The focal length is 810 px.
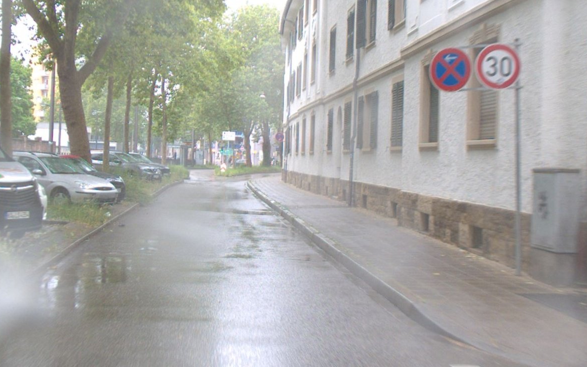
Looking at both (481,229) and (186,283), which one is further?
(481,229)

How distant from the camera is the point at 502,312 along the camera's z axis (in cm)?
765

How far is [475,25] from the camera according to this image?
540 inches

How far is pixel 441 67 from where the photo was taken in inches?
440

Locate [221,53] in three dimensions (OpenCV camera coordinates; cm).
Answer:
(-472, -809, 5198)

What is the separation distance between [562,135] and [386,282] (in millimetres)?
3180

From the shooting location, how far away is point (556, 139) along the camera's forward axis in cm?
1088

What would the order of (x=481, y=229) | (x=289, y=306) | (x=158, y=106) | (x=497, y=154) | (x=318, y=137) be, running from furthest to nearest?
1. (x=158, y=106)
2. (x=318, y=137)
3. (x=481, y=229)
4. (x=497, y=154)
5. (x=289, y=306)

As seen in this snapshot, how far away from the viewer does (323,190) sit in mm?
32769

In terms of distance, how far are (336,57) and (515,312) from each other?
23.7m

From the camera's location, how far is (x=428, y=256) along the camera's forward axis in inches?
462

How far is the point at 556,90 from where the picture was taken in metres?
10.9

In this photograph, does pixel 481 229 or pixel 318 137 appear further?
pixel 318 137

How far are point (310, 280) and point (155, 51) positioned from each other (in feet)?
126

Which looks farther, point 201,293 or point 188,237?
point 188,237

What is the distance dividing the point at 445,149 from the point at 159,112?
50243mm

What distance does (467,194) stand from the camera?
46.0 ft

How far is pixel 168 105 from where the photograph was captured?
211 feet

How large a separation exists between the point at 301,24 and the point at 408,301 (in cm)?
3637

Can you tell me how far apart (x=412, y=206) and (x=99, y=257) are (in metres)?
8.13

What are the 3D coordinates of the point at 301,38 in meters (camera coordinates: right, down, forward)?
(0.45, -7.53, 43.63)

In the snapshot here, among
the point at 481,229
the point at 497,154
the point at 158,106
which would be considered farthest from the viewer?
the point at 158,106

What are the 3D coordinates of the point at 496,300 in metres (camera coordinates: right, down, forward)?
(1.98, 1.10, 8.13)
